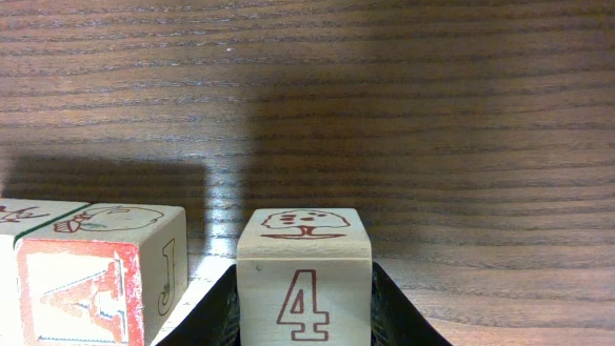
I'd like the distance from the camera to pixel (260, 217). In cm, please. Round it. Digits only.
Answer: 10
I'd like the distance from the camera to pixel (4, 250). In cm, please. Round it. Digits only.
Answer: 8
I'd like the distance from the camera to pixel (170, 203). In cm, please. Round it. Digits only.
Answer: 11
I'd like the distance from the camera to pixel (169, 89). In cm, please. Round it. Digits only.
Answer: 10
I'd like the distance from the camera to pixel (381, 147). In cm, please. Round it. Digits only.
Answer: 10
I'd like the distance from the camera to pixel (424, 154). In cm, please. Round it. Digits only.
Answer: 10
